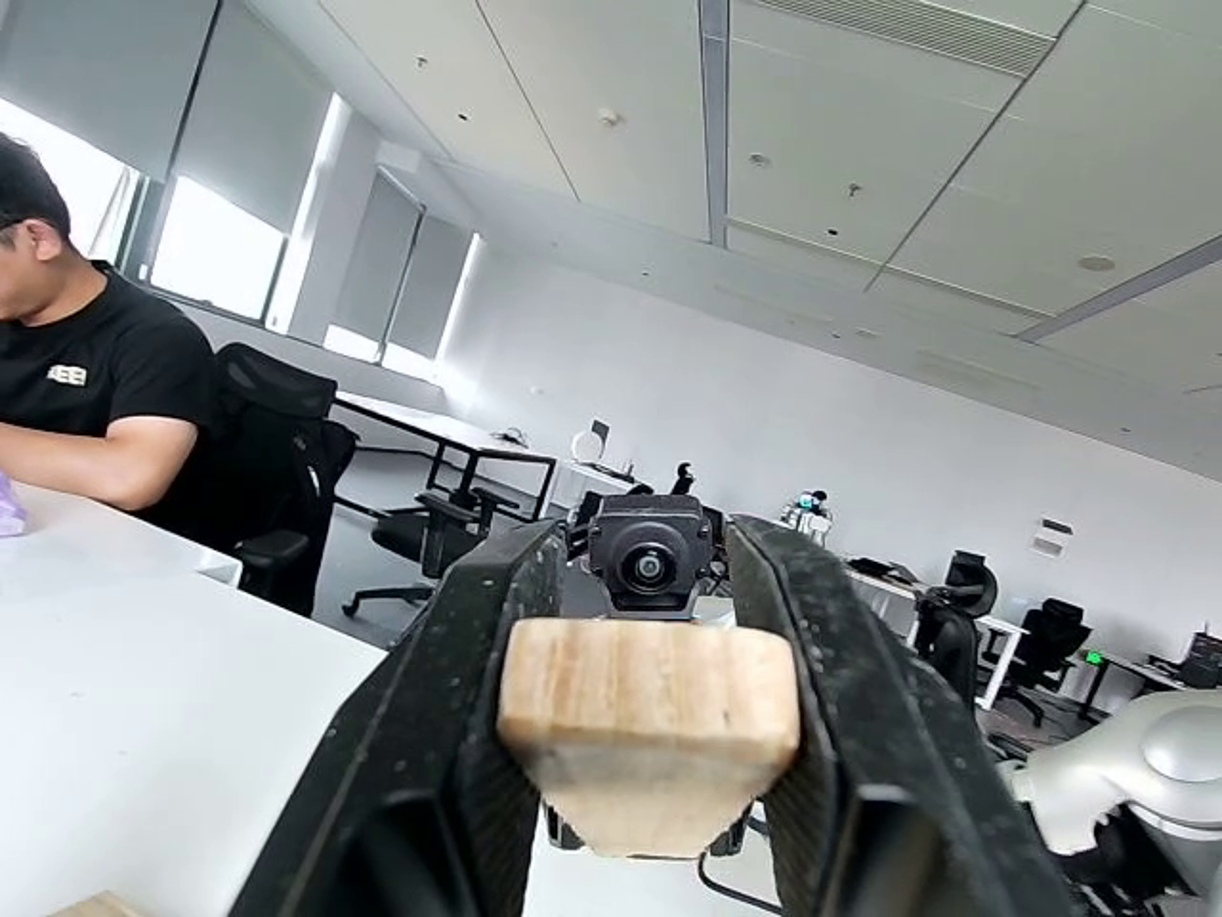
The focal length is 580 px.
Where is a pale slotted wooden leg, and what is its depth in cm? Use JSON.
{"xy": [646, 726], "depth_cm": 5.8}
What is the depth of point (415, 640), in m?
0.06
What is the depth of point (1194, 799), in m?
0.21
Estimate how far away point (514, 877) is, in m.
0.07
